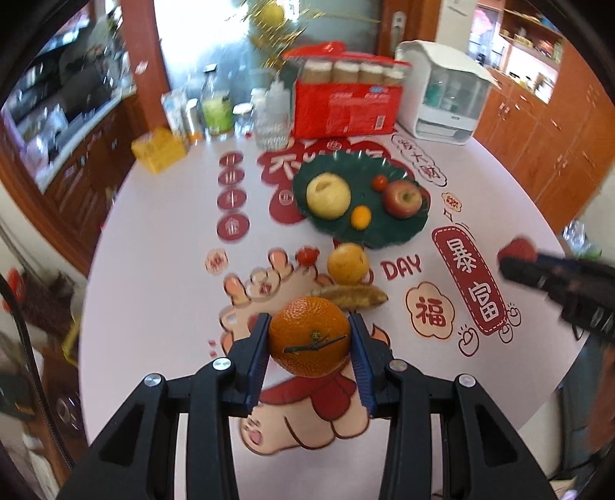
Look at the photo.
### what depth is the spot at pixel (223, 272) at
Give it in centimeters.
Maybe 32.7 cm.

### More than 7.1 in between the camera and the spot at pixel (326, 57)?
yes

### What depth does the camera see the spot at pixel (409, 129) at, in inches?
Roughly 21.7 in from the viewpoint.

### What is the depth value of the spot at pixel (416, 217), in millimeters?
The spot at pixel (416, 217) sits about 367 mm away.

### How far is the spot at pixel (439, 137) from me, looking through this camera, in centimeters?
Maybe 56.3 cm.

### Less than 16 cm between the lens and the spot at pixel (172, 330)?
no

